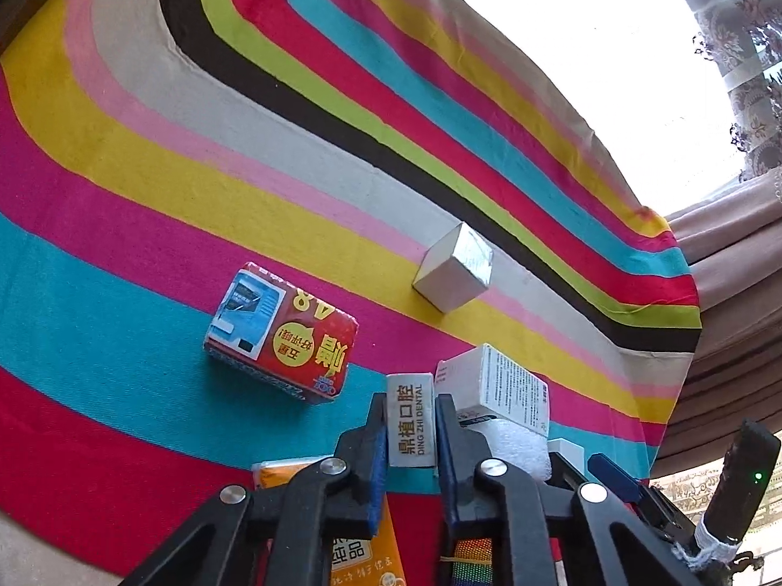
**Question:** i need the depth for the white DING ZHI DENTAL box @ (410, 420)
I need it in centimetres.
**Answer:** ~10.6 centimetres.

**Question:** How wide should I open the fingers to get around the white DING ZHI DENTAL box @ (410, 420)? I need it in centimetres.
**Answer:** ~1.6 centimetres.

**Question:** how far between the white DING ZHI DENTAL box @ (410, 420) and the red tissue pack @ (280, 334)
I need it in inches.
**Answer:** ~2.3 inches.

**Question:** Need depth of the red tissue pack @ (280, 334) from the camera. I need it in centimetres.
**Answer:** ~11.8 centimetres.

